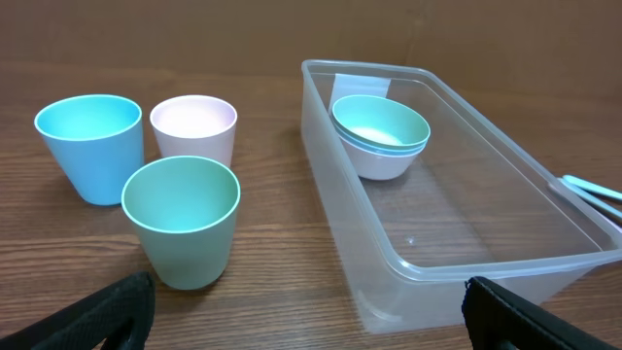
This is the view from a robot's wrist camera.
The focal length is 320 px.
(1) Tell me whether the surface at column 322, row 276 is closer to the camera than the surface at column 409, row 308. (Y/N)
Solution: N.
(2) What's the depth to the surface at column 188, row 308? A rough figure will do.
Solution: 0.24 m.
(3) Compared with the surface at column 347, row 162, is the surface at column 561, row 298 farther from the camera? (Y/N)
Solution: Y.
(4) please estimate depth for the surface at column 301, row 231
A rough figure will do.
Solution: 0.31 m.
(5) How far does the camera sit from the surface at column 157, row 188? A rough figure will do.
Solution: 0.24 m.
